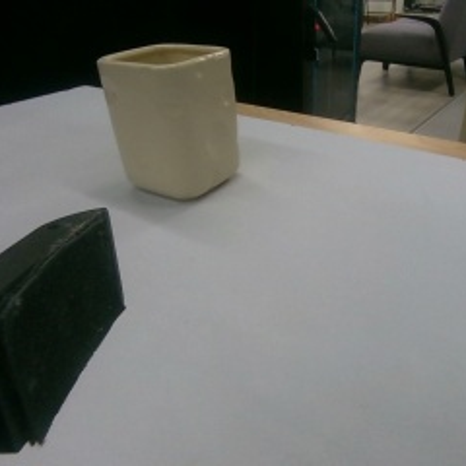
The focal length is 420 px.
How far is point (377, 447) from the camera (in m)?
0.171
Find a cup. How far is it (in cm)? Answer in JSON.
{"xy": [166, 80], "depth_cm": 29.1}
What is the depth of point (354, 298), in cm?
24.8
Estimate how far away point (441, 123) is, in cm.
265.5
